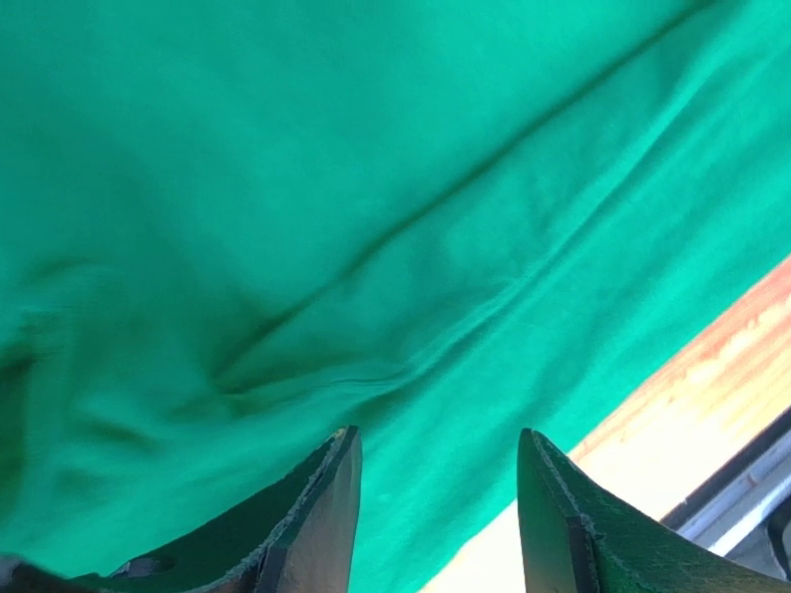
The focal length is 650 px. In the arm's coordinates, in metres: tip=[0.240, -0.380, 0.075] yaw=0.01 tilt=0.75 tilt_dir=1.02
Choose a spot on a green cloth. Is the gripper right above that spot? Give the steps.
Green cloth: at (204, 230)
Going straight down, the gripper lands at: (358, 382)
Error right in the image ~ -0.041 m
Error up in the image ~ 0.046 m
Image right, in the arm's axes = (cos(yaw), sin(yaw)) = (cos(0.01), sin(0.01)) = (1.000, 0.010)
Image up, in the arm's axes = (-sin(yaw), cos(yaw)) = (-0.010, 1.000)
Move = error right * image right + error up * image up = -0.041 * (1.000, 0.010) + 0.046 * (-0.010, 1.000) = (-0.041, 0.046) m
Target = tip + move = (0.240, -0.380) + (-0.041, 0.046) = (0.199, -0.334) m
Distance to move = sqrt((-0.041)**2 + 0.046**2) = 0.062 m
Lined up (within 0.02 m)? 0.062 >= 0.02, so no
